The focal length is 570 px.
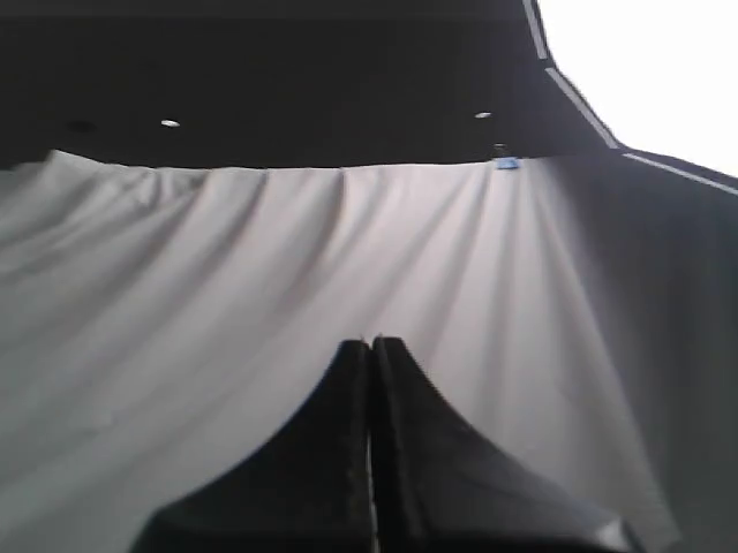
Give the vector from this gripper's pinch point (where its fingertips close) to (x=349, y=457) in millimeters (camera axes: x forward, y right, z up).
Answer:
(-48, -4, 6)

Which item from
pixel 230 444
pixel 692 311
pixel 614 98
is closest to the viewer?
pixel 614 98

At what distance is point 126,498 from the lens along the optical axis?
0.784m

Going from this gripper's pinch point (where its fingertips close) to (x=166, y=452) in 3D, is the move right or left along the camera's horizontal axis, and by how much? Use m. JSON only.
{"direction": "left", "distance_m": 0.291}

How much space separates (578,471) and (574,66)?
2.128ft

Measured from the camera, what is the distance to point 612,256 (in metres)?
1.059

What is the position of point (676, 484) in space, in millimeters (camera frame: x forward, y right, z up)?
(955, 516, -390)

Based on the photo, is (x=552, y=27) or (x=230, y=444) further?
(x=230, y=444)

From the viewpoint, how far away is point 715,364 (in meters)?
1.027

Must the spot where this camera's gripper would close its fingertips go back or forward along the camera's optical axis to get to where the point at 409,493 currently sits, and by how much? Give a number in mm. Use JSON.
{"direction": "back", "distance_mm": 57}

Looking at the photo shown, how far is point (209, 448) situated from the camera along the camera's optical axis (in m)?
0.856

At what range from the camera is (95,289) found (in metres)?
0.891

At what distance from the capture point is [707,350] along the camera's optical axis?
103.3 cm

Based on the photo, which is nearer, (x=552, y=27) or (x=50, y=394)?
(x=552, y=27)

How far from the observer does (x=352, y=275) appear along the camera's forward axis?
0.994 m

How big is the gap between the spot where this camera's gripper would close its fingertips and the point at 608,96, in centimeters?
72.1

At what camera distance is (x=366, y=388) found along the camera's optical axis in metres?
0.095

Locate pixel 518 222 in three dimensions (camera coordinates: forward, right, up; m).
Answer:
(1.055, 0.282, 0.052)

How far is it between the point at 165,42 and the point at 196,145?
28.1 cm

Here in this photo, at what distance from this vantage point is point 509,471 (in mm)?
69

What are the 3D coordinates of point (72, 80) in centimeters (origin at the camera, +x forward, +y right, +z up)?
(75.7, -38.9, 22.6)

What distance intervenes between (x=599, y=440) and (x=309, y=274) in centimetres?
56.3

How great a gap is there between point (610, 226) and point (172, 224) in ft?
2.620

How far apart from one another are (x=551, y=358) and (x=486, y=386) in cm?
13.0

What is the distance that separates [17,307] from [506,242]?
31.62 inches

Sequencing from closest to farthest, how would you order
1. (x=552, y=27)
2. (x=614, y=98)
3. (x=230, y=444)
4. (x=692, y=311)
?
(x=552, y=27) < (x=614, y=98) < (x=230, y=444) < (x=692, y=311)

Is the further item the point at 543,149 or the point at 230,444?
the point at 543,149
